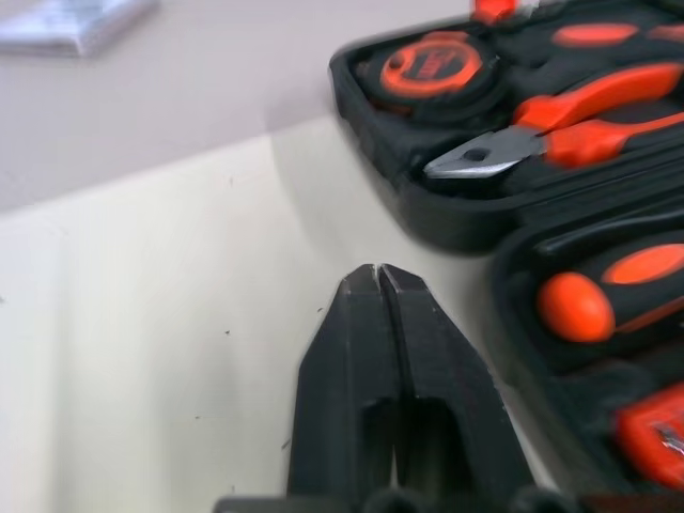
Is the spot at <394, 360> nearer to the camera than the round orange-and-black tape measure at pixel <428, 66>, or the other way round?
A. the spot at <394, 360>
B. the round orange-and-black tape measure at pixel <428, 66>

A

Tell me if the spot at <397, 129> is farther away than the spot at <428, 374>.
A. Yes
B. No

A

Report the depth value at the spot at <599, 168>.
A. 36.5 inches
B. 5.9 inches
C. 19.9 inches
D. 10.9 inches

B

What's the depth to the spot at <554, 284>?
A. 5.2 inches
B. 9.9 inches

A

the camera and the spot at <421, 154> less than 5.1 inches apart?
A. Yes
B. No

B

